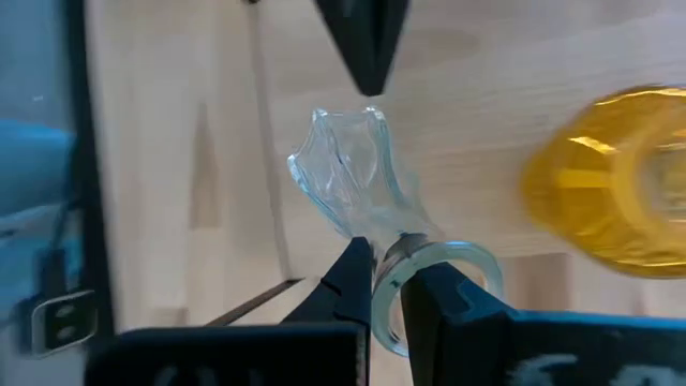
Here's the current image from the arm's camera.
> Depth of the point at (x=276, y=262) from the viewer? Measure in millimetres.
291 mm
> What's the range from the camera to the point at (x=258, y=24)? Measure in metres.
0.248 m
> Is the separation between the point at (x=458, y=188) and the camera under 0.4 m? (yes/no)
yes
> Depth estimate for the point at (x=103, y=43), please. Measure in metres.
0.333 m
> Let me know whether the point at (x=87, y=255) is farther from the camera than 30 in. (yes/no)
no
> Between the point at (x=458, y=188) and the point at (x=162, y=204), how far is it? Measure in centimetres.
25.9 cm
